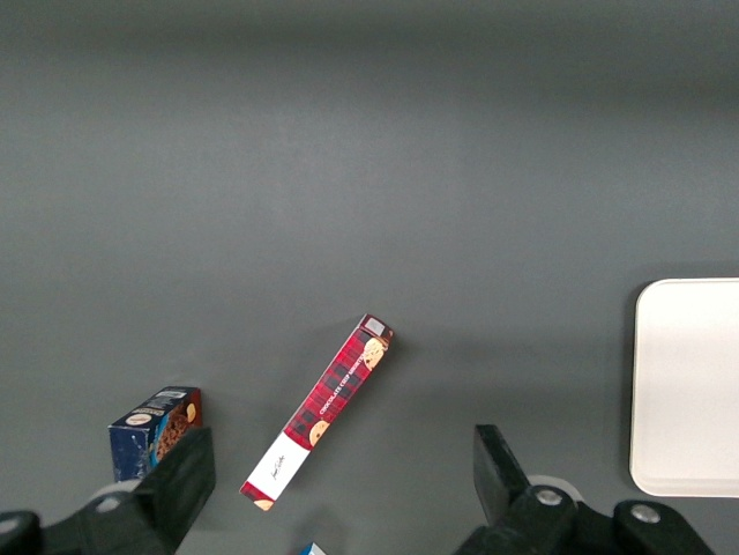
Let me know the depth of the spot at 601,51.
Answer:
around 50.5 centimetres
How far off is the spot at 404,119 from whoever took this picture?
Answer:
around 52.5 centimetres
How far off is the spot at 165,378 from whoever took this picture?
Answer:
around 57.5 centimetres
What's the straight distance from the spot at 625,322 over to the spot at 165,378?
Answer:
around 57.6 centimetres
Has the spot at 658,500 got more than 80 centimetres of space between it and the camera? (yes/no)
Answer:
no
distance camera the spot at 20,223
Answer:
around 56.3 centimetres
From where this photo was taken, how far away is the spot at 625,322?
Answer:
around 53.4 centimetres
